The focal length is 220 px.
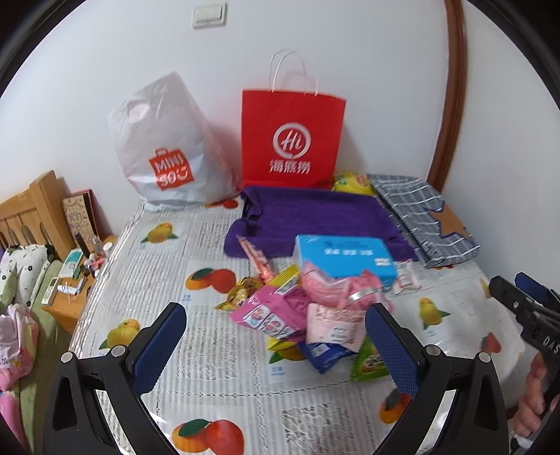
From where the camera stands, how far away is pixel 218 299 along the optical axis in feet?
0.998

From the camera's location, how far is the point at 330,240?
0.330 m

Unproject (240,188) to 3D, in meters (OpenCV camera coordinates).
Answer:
(-0.096, -0.146, 0.561)

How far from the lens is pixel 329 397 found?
0.657ft

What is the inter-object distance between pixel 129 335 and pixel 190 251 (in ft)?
0.626

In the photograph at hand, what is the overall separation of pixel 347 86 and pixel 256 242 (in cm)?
50.7

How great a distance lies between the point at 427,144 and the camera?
574 millimetres

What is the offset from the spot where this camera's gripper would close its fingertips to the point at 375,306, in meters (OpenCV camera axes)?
(0.052, -0.002, -0.031)

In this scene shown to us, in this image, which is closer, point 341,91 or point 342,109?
point 342,109

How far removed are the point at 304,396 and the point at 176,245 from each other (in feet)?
1.112

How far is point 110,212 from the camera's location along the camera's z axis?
61.8cm

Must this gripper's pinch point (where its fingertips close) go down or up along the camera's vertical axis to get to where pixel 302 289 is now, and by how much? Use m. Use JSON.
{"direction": "down", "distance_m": 0.022}

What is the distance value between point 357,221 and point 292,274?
28.3 centimetres

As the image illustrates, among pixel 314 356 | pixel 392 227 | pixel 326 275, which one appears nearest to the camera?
pixel 314 356

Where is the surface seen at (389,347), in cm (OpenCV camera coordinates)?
(5.0, 4.6, 7.8)

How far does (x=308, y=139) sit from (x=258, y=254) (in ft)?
0.976

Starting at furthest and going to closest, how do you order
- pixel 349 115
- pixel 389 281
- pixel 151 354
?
1. pixel 349 115
2. pixel 389 281
3. pixel 151 354

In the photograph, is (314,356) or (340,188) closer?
(314,356)

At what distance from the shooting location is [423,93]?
1.485ft

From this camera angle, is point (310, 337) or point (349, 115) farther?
point (349, 115)

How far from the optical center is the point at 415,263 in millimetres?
386

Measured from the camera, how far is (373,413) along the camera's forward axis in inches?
7.05

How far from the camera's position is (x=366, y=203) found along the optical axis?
515 mm

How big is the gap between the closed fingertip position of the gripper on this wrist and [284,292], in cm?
12.0

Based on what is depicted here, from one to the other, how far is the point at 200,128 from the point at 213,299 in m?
0.329

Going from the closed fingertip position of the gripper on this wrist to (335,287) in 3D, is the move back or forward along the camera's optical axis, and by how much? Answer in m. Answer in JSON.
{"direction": "forward", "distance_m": 0.118}

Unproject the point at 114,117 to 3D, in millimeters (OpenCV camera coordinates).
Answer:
(-351, -272, 305)
